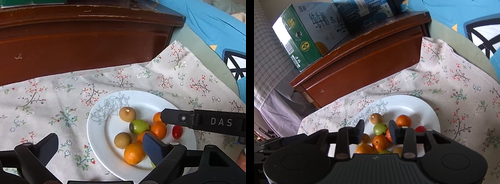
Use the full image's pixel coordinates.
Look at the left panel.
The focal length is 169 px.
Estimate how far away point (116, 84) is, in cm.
38.0
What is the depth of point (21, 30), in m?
0.256
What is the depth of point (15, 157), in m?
0.085
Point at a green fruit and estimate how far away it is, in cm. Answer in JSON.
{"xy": [140, 127], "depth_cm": 27.0}
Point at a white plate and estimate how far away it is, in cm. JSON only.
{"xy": [100, 137], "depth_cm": 26.0}
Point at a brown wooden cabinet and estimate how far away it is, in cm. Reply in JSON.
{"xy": [74, 46], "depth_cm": 32.7}
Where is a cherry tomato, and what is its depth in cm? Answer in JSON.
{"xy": [177, 131], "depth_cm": 28.1}
